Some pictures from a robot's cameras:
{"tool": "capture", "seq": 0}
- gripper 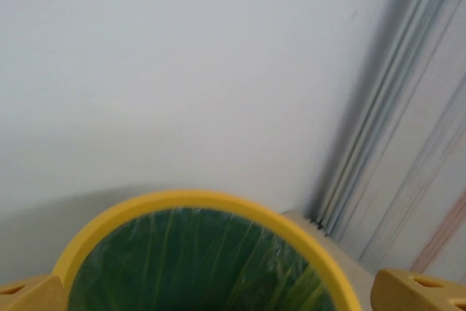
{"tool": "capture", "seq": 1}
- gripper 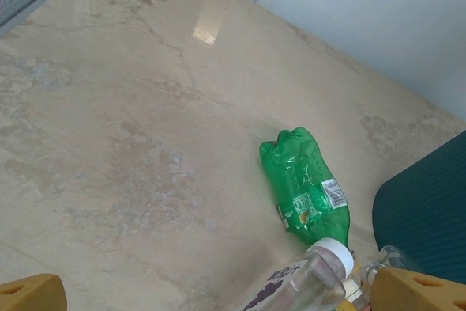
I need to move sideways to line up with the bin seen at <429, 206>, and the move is two hundred eighteen millimetres to the right.
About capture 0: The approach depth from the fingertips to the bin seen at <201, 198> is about two hundred sixty-two millimetres.
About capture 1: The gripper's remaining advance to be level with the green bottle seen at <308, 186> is two hundred thirteen millimetres.
